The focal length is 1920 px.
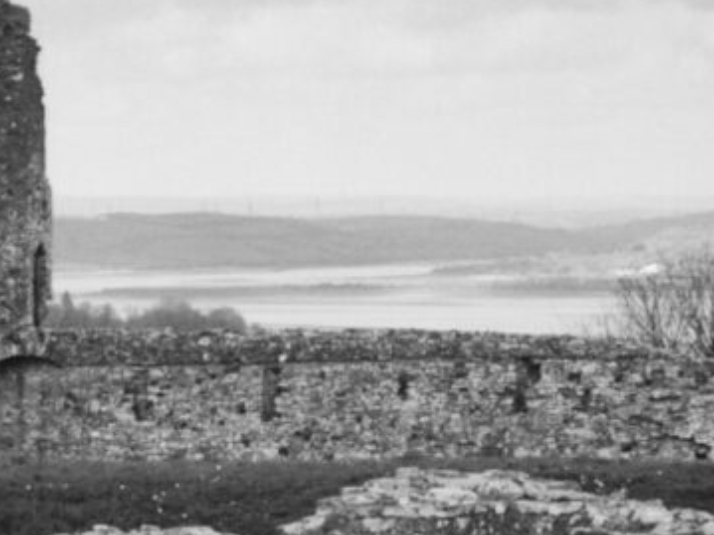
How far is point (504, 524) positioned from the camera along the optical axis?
55.2ft

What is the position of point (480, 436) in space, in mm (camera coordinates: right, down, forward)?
(1728, 2385, 27160)

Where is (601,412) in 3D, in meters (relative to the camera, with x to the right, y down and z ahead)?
(3.32, 1.99, 26.45)

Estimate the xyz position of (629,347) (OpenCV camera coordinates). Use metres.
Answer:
(3.81, 1.13, 27.32)

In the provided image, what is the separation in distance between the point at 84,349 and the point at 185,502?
1116cm

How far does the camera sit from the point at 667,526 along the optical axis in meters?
16.4

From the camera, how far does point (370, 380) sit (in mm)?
27449

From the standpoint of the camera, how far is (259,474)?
1916 cm

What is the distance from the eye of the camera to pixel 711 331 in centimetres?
5386

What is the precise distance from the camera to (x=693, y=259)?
66948 mm

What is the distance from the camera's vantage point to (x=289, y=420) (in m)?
27.5

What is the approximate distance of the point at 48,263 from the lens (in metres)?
30.0

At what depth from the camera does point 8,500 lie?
58.1ft
